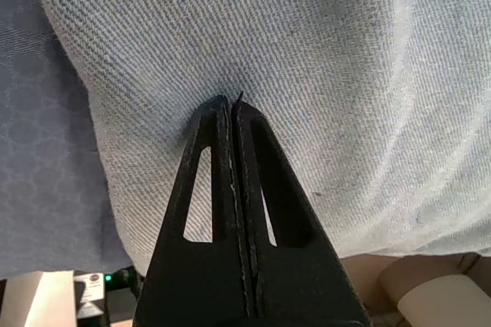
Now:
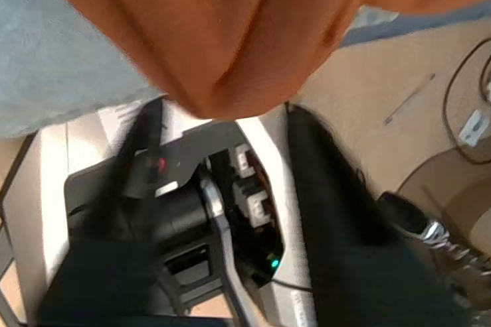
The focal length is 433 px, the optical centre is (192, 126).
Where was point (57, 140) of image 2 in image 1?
hidden
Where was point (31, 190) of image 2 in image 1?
hidden
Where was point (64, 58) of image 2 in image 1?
[343, 248]
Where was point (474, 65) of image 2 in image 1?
hidden
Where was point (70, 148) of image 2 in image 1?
hidden
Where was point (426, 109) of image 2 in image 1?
hidden
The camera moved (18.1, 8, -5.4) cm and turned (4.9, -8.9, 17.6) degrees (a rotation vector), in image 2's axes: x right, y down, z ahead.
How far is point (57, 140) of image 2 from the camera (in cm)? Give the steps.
In image 1: hidden, so can't triangulate
Depth by eye ≈ 58.1 cm
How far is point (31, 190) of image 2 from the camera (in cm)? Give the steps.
In image 1: hidden, so can't triangulate
Depth by eye ≈ 60.1 cm
